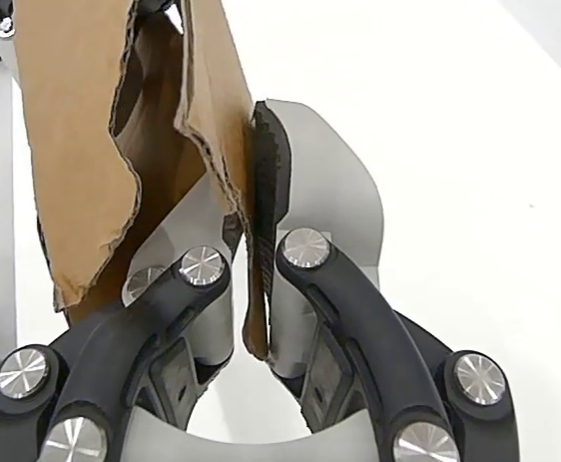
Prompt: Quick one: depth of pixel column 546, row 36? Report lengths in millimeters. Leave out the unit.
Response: 1466

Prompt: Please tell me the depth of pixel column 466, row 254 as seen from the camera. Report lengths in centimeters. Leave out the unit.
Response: 43.0

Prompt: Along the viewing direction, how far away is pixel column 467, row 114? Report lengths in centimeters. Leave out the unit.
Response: 49.0

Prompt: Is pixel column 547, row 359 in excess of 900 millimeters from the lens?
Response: no

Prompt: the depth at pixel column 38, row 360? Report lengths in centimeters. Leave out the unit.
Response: 7.9

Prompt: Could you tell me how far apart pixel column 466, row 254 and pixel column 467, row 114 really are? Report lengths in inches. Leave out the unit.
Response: 6.1

